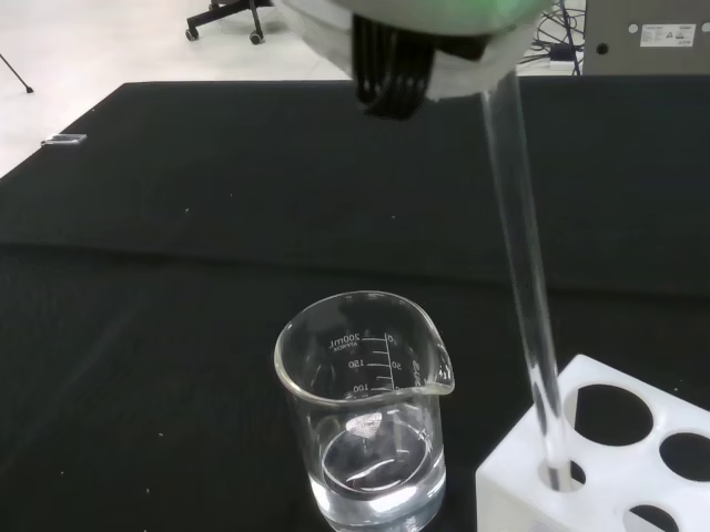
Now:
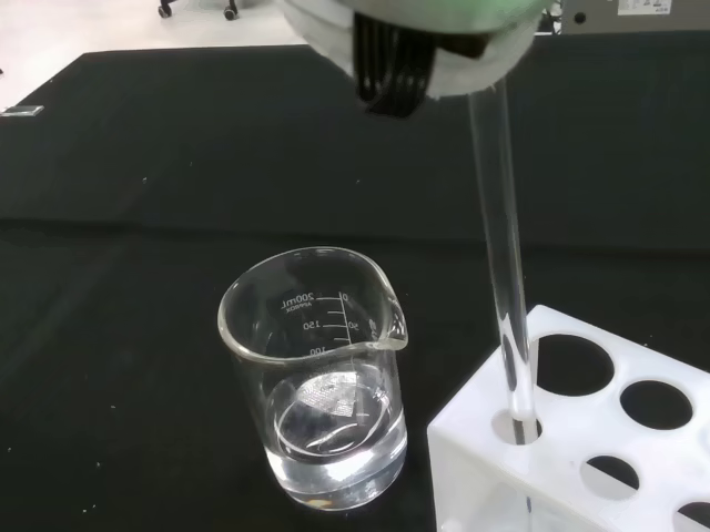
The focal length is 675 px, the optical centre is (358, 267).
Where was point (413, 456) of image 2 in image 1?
[451, 491]
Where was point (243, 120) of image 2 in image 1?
[280, 153]
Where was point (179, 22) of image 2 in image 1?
[206, 45]
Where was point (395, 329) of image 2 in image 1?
[442, 373]
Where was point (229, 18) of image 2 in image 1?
[254, 42]
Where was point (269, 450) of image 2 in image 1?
[314, 483]
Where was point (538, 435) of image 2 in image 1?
[581, 482]
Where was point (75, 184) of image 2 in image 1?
[120, 212]
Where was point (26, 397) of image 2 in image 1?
[76, 421]
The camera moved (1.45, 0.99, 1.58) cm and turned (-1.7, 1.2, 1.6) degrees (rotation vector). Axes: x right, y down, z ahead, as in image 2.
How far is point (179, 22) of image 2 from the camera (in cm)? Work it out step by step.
Match in image 1: (206, 45)
Lens distortion: small
Without the rotation = (206, 45) rotated by (1.7, -1.2, -1.6) degrees = (183, 26)
Shift in x = 183 - 179 = 4 px, too small to triangulate
Depth by eye ≈ 303.0 cm
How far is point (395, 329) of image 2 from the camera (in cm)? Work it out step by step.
Match in image 1: (442, 373)
Lens distortion: small
Without the rotation = (442, 373) rotated by (1.7, -1.2, -1.6) degrees = (430, 350)
Shift in x = 430 - 395 = 35 px
Pixels from centre = 430 - 358 = 72 px
Depth = (focal length · move right - pixels from centre · move ahead) / shift = (675 · 1.45 - 72 · 1.58) / 35 = (978.75 - 113.76) / 35 = 864.99 / 35 = 24.7 cm
